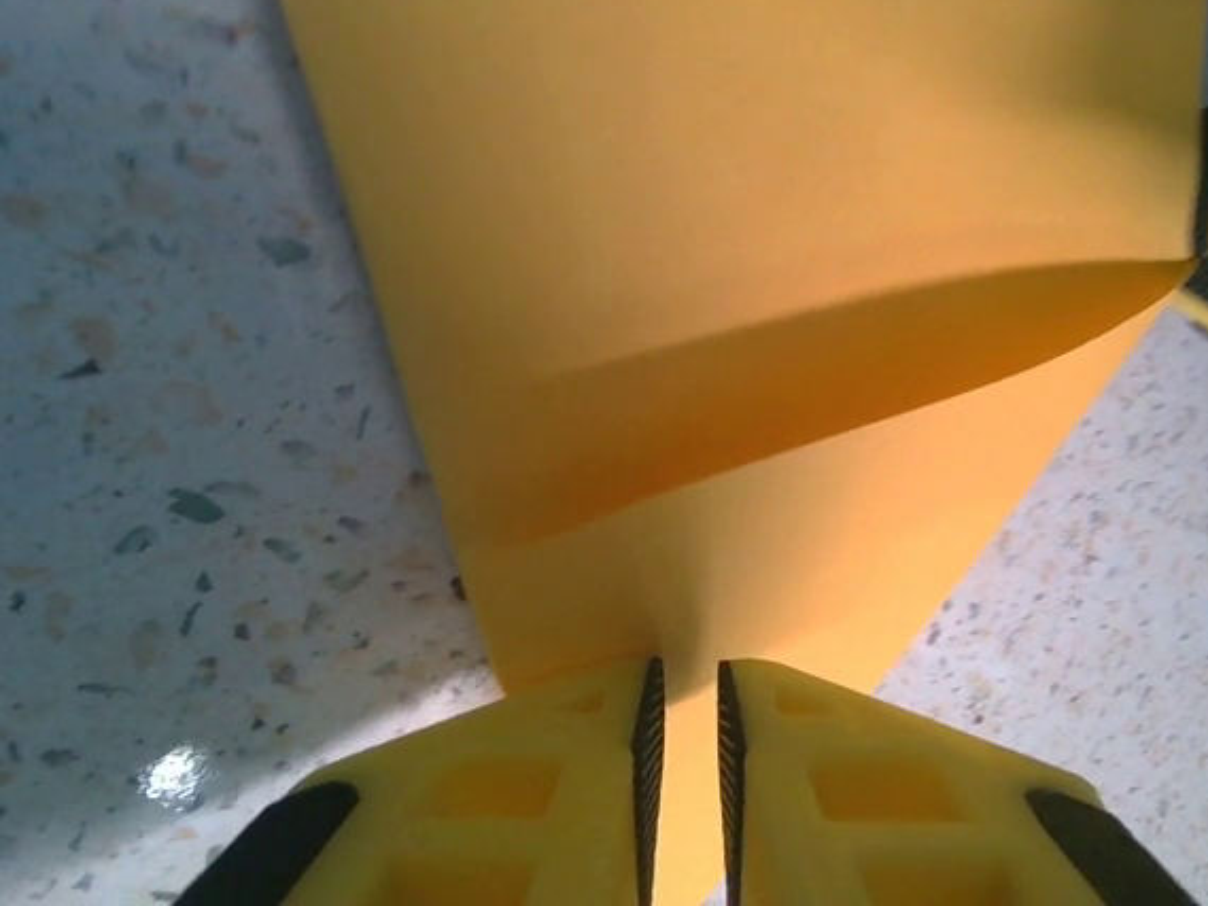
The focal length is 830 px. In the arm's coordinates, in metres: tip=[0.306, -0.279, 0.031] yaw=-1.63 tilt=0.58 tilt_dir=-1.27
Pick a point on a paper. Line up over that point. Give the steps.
Paper: at (744, 206)
Going straight down, the gripper lands at: (642, 648)
Offset right in the picture ≈ 0.012 m
Offset up in the picture ≈ 0.053 m
Picture right, in the arm's axes = (cos(yaw), sin(yaw)) = (cos(-1.63), sin(-1.63)) = (-0.059, -0.998)
Picture up, in the arm's axes = (-sin(yaw), cos(yaw)) = (0.998, -0.059)
Move = offset right × picture right + offset up × picture up = 0.012 × (-0.059, -0.998) + 0.053 × (0.998, -0.059) = (0.052, -0.015) m
Goal = tip + move = (0.306, -0.279) + (0.052, -0.015) = (0.358, -0.294) m
Distance to move = √(0.052² + (-0.015)²) = 0.054 m
Lined up to begin with (within 0.02 m)? 0.054 ≥ 0.02, so no
